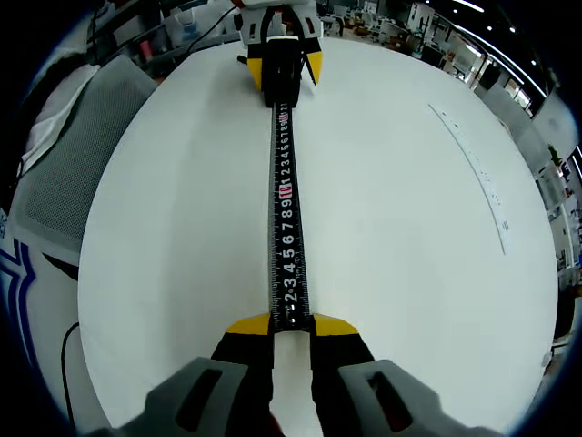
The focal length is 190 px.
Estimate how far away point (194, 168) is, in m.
0.174
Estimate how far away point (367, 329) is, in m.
0.124
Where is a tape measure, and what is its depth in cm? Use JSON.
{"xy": [289, 299], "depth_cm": 11.9}
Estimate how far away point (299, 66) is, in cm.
16.3
